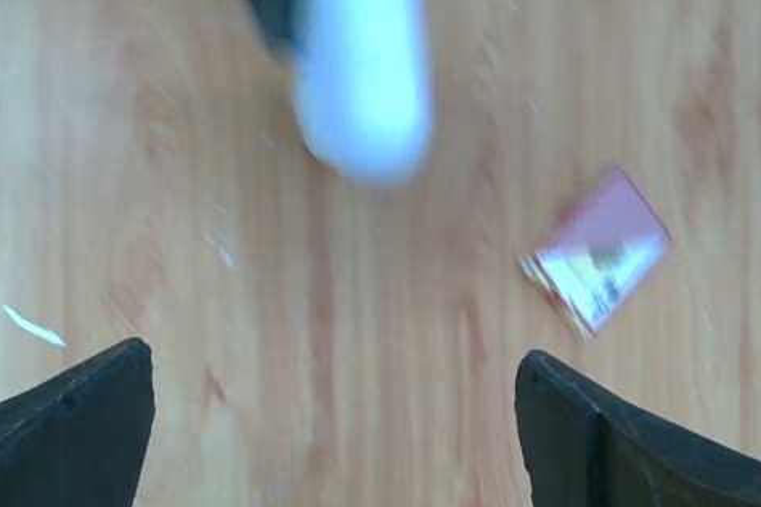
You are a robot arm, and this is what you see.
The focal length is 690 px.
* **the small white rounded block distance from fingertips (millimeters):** 64
